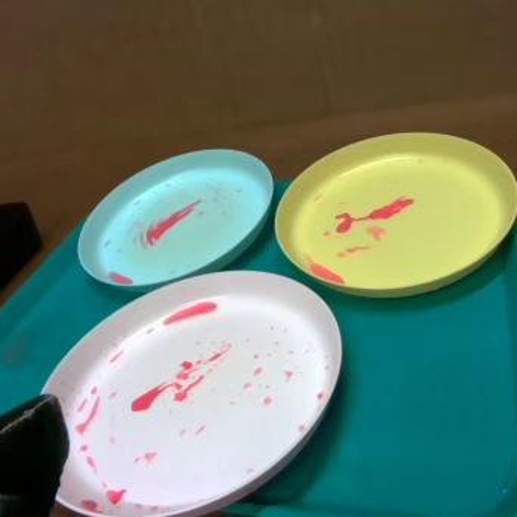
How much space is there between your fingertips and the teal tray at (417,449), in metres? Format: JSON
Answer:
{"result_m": 0.180}
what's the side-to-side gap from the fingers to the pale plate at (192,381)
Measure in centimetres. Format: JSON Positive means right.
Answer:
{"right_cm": -6.7}
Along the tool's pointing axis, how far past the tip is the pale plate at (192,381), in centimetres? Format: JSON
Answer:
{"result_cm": 16.9}
